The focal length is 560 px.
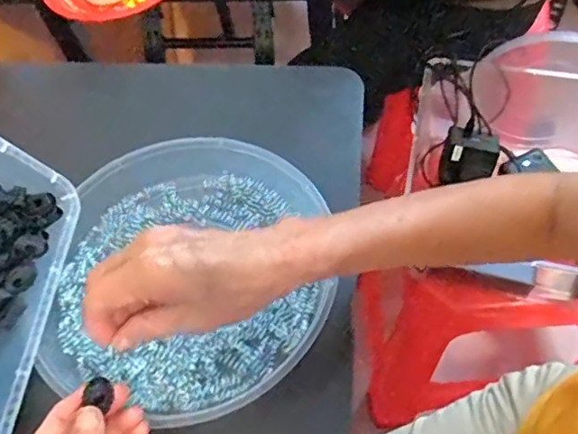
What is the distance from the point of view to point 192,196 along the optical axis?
500 millimetres

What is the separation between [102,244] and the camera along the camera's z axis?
0.481 m

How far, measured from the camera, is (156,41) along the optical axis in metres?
0.842

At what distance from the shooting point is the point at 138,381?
0.416 meters

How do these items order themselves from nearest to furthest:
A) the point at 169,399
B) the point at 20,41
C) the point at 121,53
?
the point at 169,399, the point at 20,41, the point at 121,53

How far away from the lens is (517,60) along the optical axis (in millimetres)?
733

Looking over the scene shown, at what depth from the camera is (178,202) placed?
498mm

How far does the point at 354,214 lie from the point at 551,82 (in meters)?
0.557

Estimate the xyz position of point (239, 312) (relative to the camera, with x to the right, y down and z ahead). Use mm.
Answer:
(-28, 55, 324)

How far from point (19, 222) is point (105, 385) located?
0.158 metres

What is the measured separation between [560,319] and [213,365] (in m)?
0.560

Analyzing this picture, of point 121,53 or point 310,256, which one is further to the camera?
point 121,53

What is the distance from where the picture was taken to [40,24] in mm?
755

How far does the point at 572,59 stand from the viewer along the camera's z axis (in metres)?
0.706

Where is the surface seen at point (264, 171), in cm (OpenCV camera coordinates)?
(-2.1, -4.0, 49.0)

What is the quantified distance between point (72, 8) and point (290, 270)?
50.3 centimetres

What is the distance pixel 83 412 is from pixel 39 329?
0.335 feet

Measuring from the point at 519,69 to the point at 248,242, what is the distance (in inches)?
23.30

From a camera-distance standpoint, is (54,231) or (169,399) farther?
(54,231)

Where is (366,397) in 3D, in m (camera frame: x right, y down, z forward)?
(0.148, 0.342, 1.063)

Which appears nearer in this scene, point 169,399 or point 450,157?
point 169,399

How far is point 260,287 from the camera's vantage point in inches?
12.62

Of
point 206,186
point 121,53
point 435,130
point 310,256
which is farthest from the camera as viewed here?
point 435,130
